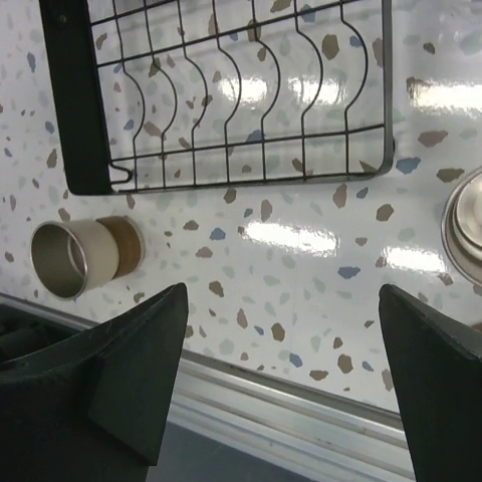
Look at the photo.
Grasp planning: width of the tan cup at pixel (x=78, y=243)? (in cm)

About 6.6 cm.

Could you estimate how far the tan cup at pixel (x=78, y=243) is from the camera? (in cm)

About 35.7 cm.

